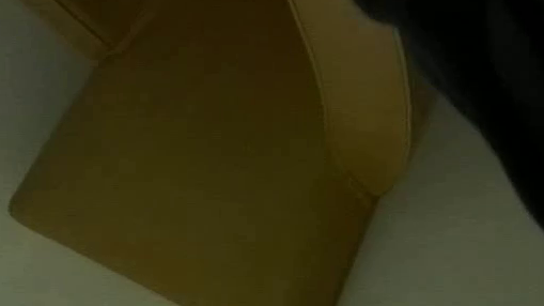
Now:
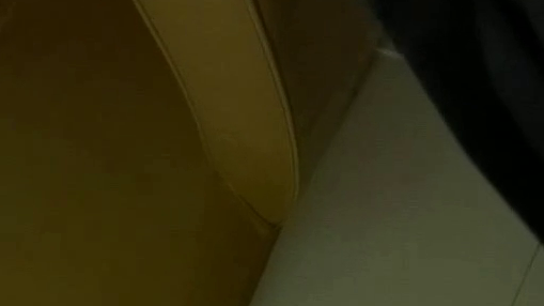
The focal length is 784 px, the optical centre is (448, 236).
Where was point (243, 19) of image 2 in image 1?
[384, 30]
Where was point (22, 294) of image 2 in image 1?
[163, 253]
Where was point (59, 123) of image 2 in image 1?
[194, 106]
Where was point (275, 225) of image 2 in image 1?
[375, 196]
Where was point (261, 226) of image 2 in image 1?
[364, 197]
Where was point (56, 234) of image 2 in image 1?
[191, 202]
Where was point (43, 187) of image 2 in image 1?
[180, 162]
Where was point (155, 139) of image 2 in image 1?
[275, 120]
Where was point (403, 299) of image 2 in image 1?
[487, 263]
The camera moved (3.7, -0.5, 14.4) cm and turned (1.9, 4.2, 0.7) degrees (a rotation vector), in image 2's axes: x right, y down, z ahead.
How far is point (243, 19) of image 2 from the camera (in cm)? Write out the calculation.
In image 1: (384, 30)
Lens distortion: small
Without the rotation = (384, 30) rotated by (-1.9, -4.2, -0.7) degrees = (324, 57)
Parallax in x = 324 - 243 = 81 px
Pixels from centre = 324 - 448 = -124 px
Depth = (focal length * move right - pixels from centre * move ahead) / parallax = (784 * 3.7 - (-124) * 14.4) / 81 = (2900.8 - (-1785.6)) / 81 = 4686.4 / 81 = 57.9 cm
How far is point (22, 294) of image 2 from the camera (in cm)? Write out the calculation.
In image 1: (163, 253)
Lens distortion: small
Without the rotation = (163, 253) rotated by (-1.9, -4.2, -0.7) degrees = (96, 284)
Parallax in x = 96 - 22 = 74 px
Pixels from centre = 96 - 448 = -352 px
Depth = (focal length * move right - pixels from centre * move ahead) / parallax = (784 * 3.7 - (-352) * 14.4) / 74 = (2900.8 - (-5068.8)) / 74 = 7969.6 / 74 = 107.7 cm
